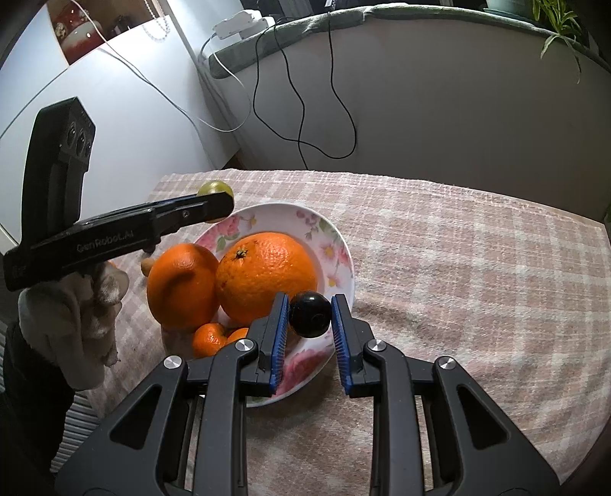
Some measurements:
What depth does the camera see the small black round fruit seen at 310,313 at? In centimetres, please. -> 11.4 centimetres
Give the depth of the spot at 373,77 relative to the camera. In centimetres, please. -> 36.8 centimetres
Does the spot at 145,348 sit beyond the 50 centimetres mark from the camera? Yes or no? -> No
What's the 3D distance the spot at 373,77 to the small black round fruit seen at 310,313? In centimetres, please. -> 45.7 centimetres
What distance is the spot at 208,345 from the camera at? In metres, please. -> 0.139 metres
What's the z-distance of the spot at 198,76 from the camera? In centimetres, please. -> 48.6 centimetres
